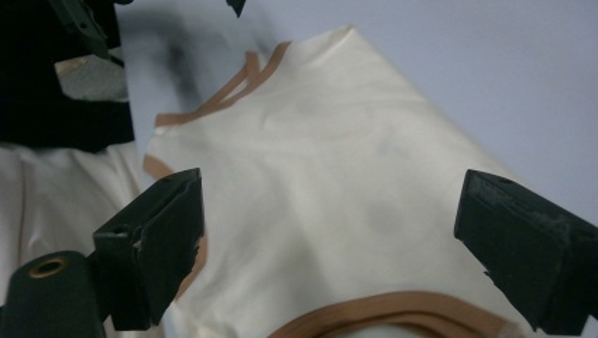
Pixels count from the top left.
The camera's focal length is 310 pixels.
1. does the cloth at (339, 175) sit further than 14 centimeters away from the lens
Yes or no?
yes
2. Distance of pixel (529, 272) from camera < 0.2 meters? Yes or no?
yes
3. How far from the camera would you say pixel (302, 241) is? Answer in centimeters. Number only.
19.0
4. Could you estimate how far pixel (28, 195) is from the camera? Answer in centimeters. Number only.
20.5
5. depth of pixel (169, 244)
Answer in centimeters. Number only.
7.2
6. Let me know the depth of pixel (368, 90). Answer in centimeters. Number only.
26.3
